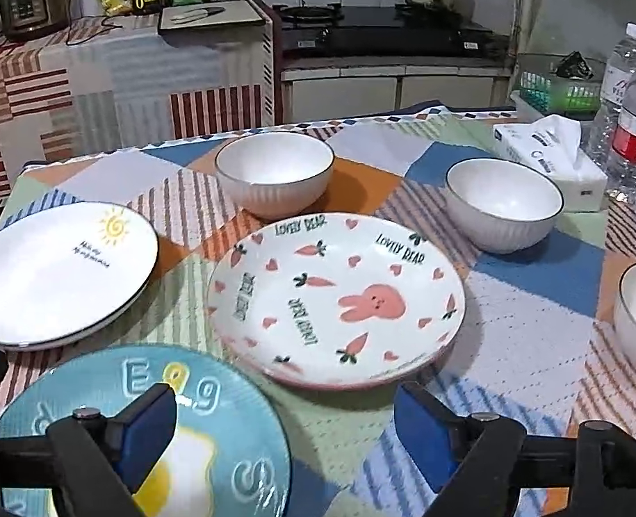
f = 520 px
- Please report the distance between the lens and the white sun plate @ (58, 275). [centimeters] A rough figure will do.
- 44 centimeters
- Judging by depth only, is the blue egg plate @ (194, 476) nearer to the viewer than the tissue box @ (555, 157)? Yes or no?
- yes
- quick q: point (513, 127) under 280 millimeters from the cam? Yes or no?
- no
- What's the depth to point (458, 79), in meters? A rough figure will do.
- 1.49 meters
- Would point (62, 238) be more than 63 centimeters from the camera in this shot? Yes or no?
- no
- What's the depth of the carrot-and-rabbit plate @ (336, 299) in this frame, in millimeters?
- 421 millimeters
